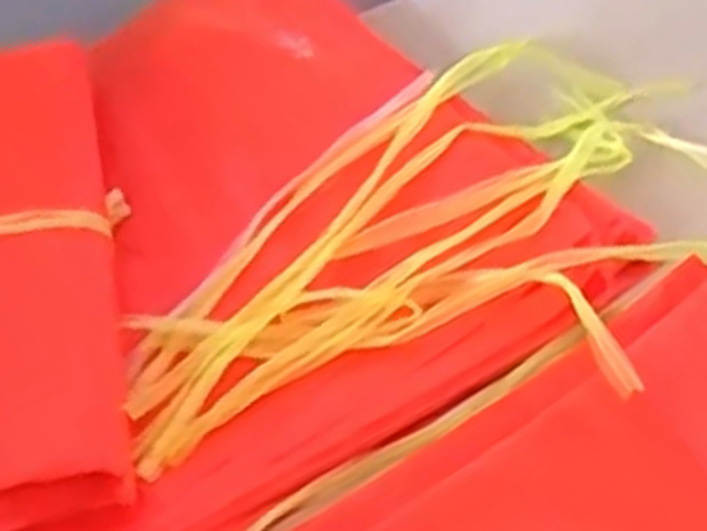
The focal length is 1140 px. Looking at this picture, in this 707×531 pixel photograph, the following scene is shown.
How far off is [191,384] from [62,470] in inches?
3.67

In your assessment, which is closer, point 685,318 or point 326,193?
point 685,318

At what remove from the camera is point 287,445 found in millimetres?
611

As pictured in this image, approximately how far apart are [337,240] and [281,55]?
0.195 m

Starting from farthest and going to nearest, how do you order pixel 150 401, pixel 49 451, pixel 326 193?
pixel 326 193 → pixel 150 401 → pixel 49 451

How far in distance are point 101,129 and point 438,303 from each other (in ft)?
0.916

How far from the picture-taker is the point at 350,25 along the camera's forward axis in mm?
824

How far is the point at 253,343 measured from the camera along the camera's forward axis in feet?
2.125

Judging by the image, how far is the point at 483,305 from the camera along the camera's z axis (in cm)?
66.4

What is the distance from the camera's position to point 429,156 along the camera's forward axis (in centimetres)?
73.3

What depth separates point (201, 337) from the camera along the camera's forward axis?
655 millimetres

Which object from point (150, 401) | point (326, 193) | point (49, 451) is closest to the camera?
point (49, 451)

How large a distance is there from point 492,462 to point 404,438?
6.1 centimetres

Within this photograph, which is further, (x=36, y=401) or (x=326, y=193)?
(x=326, y=193)

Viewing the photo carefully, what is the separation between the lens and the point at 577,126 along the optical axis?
2.593 ft

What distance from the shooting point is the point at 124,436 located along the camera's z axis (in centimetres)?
60.3

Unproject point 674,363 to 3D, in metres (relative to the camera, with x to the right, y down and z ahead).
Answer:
(0.168, 0.051, 0.602)

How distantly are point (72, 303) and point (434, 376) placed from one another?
208 mm

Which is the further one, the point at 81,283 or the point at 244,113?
the point at 244,113

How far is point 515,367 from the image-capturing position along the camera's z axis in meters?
0.654

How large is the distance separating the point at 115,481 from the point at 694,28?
0.583 meters

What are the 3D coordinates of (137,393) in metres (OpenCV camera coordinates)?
(-0.119, 0.071, 0.625)

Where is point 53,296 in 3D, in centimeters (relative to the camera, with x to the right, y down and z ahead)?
(-16.9, 1.7, 63.6)
